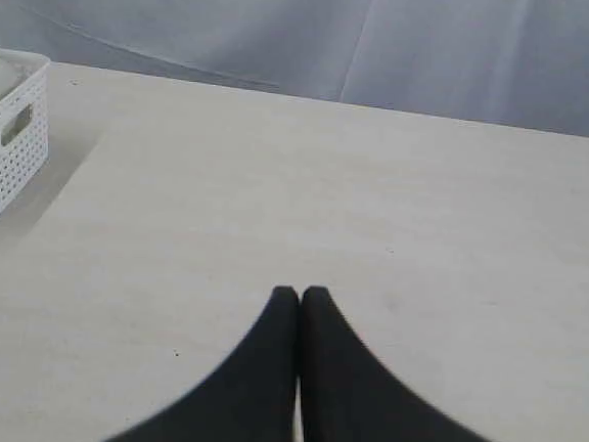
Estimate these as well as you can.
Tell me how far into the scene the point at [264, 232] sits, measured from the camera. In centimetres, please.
The camera is 42.3 centimetres from the point at [264, 232].
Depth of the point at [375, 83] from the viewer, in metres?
The depth is 0.697 metres.
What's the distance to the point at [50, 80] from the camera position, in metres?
0.588 metres, roughly.
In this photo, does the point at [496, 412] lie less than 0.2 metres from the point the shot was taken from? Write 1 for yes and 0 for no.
0
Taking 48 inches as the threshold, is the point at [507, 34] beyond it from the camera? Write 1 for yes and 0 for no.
0
